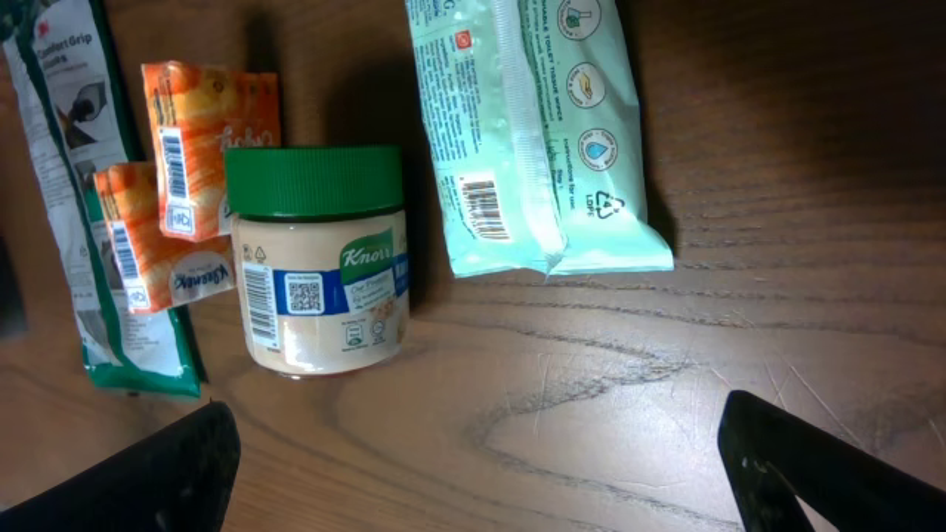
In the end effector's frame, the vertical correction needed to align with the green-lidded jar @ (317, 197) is 25 mm up.
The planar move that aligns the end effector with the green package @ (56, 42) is 258 mm to the left and 74 mm up.
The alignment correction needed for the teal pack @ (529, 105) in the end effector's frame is 19 mm to the right and 54 mm up.
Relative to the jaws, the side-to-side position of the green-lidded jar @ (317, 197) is 51 mm to the left.
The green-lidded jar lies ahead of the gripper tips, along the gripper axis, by 82 mm.
